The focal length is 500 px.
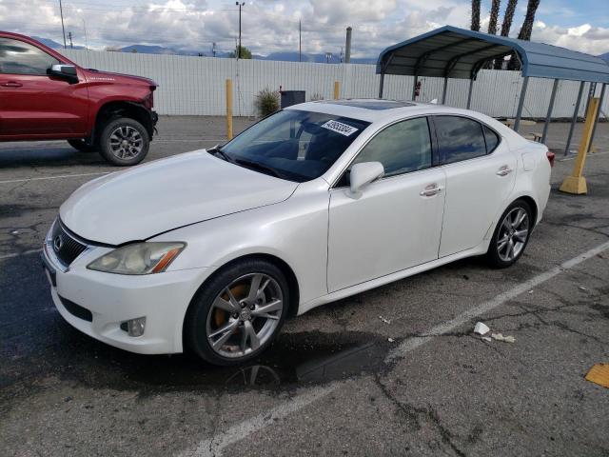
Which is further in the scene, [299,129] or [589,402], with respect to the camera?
[299,129]

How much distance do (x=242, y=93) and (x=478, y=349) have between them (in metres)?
19.0

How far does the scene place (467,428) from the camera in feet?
8.61

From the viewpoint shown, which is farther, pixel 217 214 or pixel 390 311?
pixel 390 311

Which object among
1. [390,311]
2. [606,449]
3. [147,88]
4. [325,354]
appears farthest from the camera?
[147,88]

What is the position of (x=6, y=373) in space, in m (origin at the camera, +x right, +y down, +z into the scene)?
(-1.75, 0.85, 2.91)

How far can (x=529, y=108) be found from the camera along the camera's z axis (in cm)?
2569

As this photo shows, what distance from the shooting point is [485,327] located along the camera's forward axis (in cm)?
369

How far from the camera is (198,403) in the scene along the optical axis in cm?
273

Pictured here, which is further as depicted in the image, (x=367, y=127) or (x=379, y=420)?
(x=367, y=127)

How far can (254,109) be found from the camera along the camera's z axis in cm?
2114

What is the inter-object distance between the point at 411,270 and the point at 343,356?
100 centimetres

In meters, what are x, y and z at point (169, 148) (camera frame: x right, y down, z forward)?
(-2.97, -1.77, 10.98)

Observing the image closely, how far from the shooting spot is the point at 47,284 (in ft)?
13.3

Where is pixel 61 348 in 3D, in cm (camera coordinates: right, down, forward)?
(-155, 77, 318)

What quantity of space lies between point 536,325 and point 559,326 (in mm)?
177

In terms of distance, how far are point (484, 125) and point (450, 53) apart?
6.55 meters

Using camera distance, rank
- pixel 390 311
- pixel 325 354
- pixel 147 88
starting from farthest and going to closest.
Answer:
pixel 147 88
pixel 390 311
pixel 325 354

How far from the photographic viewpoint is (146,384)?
2.87m

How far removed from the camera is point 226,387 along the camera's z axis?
9.42ft

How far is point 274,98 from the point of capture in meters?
20.5

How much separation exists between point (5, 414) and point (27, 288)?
164cm

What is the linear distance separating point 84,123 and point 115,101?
25.1 inches
